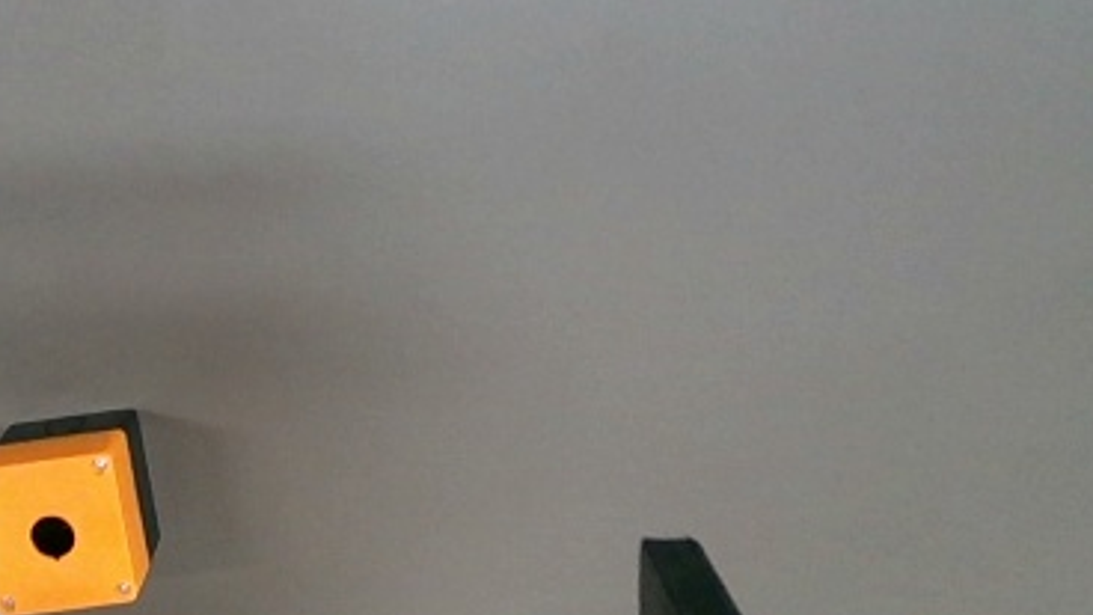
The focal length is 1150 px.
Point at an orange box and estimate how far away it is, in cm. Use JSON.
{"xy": [63, 491], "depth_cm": 55.3}
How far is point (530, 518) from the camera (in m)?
0.62
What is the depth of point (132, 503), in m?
0.57
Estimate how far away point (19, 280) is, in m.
0.60
